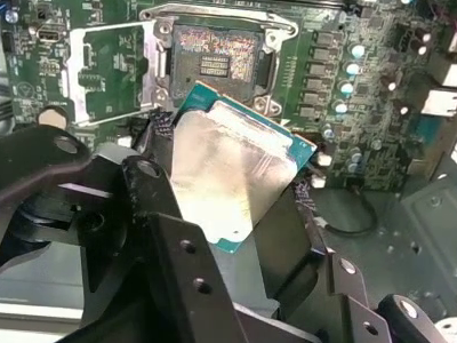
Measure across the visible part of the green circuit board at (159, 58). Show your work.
True size ≈ 28.3 cm
Edge pixels: (7, 58), (426, 58)
Size in pixels = 426 - 7 = 419 px
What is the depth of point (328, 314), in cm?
9.7
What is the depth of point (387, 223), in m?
0.323
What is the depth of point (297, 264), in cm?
12.3
